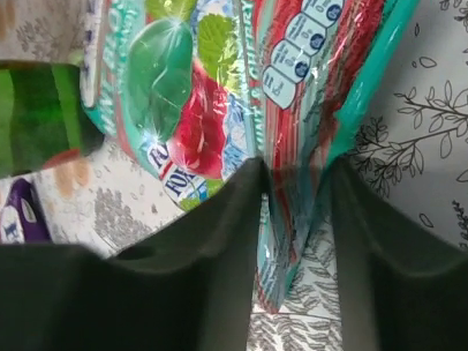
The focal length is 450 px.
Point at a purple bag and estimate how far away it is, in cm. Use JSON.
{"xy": [20, 225], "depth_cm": 37.9}
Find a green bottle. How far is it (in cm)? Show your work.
Position in the image: (7, 117)
Edges: (6, 61), (18, 174)
Size in the image = √((18 − 6)² + (174 − 61)²) = 114 px
Real size ≈ 6.4 cm
Distance = focal length × real size ÷ size in the image = 450 × 6.4 ÷ 114 = 25.3 cm
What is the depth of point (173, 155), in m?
0.157
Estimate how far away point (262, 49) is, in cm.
12.7
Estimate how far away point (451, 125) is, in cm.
12.4
